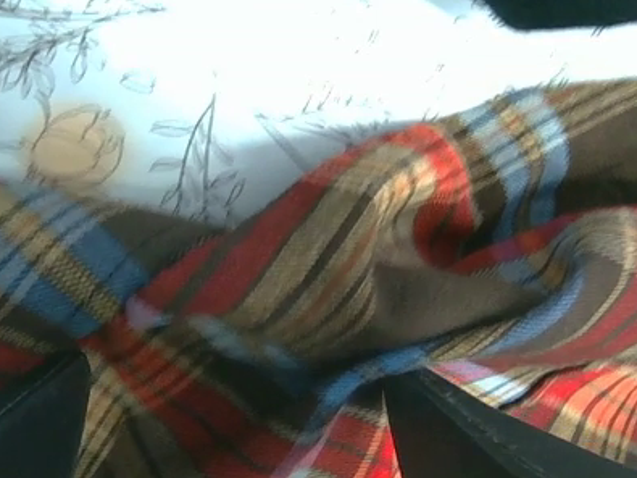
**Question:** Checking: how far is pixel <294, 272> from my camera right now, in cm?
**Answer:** 12.6

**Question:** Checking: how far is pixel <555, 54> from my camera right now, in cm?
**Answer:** 16.8

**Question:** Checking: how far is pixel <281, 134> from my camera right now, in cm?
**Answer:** 14.8

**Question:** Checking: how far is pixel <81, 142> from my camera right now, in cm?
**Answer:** 13.2

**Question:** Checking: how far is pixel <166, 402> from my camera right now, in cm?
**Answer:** 14.0

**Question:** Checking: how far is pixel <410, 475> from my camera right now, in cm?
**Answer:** 13.1

